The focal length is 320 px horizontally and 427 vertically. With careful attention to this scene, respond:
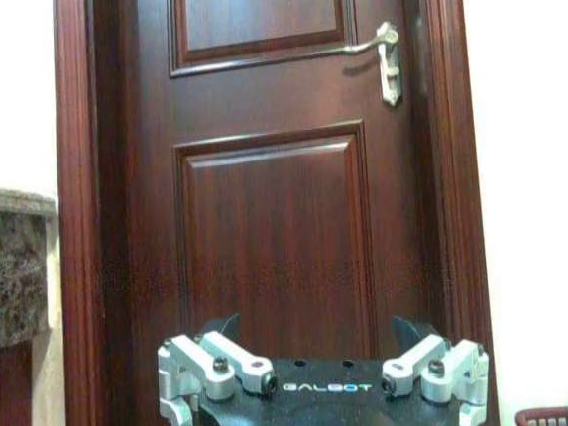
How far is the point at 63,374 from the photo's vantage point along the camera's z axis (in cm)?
67.5

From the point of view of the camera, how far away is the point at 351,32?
757 millimetres

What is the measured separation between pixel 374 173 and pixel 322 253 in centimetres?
18.2

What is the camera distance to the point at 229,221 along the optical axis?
0.773 metres

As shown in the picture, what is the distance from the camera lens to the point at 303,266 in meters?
0.752

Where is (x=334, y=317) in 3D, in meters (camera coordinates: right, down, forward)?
(0.118, 0.181, 0.739)

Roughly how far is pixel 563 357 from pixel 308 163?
0.583 meters

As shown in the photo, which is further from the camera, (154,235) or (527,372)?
(154,235)

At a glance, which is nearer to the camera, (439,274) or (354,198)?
(439,274)

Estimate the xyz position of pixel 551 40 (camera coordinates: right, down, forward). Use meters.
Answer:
(0.532, -0.258, 0.612)

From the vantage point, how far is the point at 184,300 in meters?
0.774

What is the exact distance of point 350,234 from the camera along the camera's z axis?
74.1 cm

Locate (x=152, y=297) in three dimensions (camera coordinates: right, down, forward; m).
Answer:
(-0.310, 0.150, 0.777)

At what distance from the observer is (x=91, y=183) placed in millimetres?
685

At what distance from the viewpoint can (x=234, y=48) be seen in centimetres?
78.4

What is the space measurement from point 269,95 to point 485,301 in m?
0.565

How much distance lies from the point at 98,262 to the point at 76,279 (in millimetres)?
47

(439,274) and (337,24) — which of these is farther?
(337,24)

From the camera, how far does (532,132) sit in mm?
608

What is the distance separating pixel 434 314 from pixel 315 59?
50.8 centimetres

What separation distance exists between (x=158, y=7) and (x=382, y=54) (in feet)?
1.803
